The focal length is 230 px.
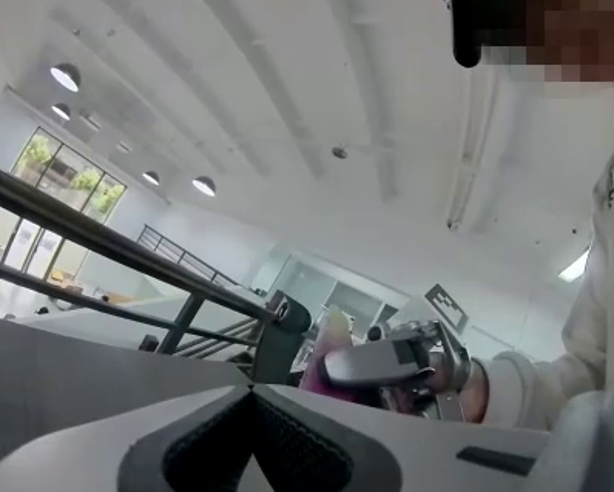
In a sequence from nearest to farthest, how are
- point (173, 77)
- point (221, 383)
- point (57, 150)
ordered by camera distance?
point (221, 383)
point (173, 77)
point (57, 150)

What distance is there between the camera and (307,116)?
134.94 inches

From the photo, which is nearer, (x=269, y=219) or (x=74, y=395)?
(x=74, y=395)

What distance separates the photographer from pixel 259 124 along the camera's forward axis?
13.080 feet

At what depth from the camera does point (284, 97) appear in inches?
127.97

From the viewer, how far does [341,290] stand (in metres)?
5.592

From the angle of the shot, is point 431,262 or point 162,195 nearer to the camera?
point 431,262

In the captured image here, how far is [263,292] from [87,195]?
6.173 m

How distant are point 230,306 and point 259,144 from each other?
4246 mm

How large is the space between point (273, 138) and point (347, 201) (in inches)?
71.17

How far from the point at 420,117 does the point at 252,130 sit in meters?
3.003

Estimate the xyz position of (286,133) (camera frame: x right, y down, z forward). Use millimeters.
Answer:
(-305, -1983, 3926)

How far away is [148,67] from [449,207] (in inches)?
214.54

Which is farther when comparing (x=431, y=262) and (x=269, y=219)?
(x=269, y=219)

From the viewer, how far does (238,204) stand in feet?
18.006

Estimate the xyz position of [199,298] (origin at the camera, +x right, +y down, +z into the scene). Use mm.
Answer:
(-421, 208, 837)

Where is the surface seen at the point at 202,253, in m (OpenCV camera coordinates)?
(-2.528, 0.162, 5.287)

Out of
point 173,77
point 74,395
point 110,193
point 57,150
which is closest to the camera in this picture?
point 74,395

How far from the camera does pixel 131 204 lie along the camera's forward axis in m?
5.970

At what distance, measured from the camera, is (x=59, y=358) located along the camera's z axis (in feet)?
0.860

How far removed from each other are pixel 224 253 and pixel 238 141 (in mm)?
2495

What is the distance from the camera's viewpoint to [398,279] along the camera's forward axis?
3548 millimetres

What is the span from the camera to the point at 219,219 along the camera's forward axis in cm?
559.0
